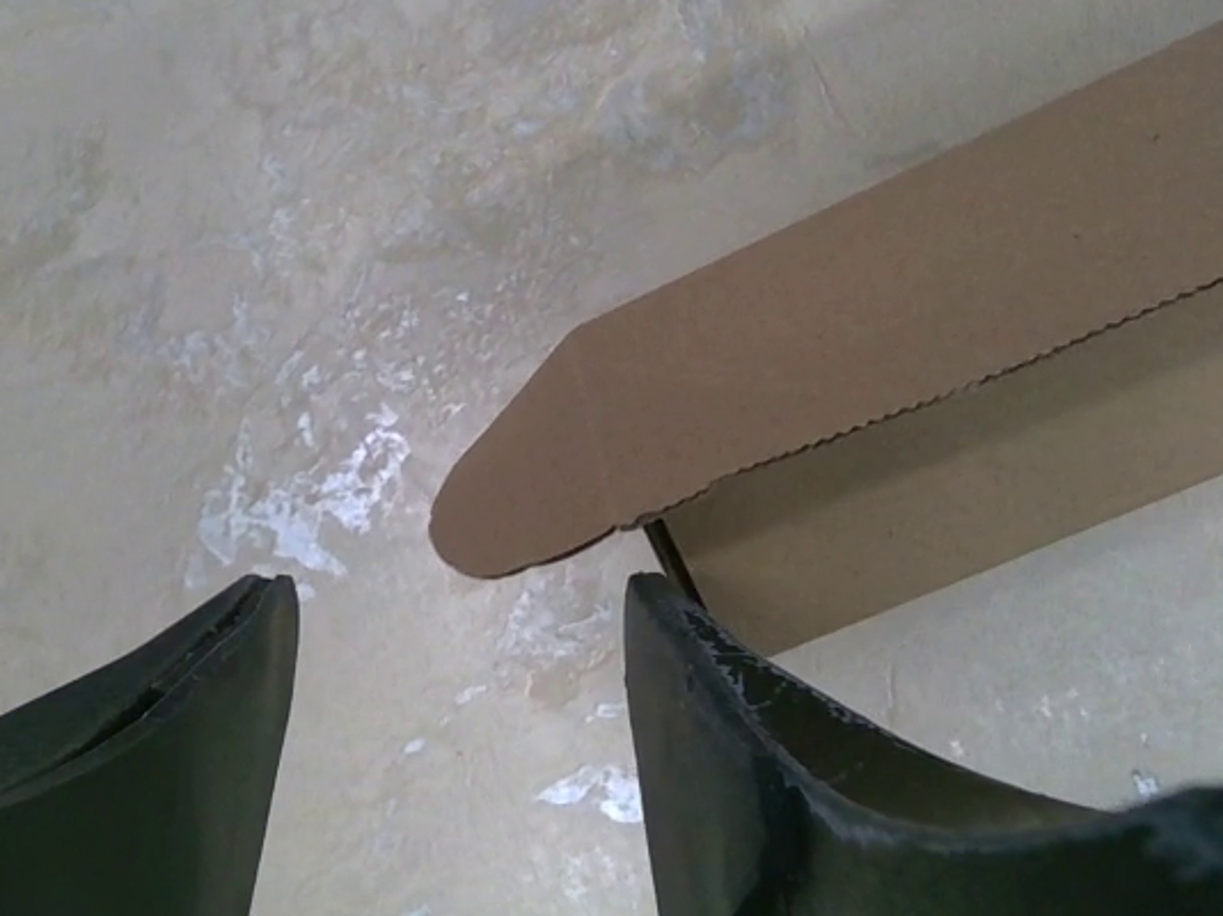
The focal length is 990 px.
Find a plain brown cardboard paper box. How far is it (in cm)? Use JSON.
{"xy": [1137, 291], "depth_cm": 12.0}
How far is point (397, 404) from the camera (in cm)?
26.6
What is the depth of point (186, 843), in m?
0.10
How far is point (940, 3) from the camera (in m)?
0.23
